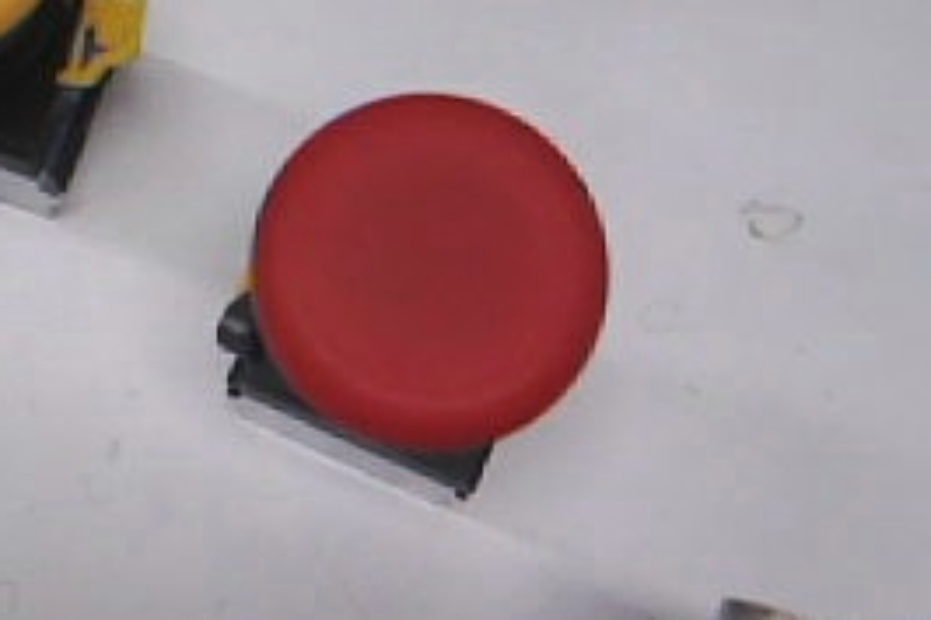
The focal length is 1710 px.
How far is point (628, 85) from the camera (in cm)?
26.5
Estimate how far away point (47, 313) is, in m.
0.25
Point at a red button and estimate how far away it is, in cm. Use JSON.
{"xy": [432, 243], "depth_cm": 18.1}
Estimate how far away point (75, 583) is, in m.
0.24
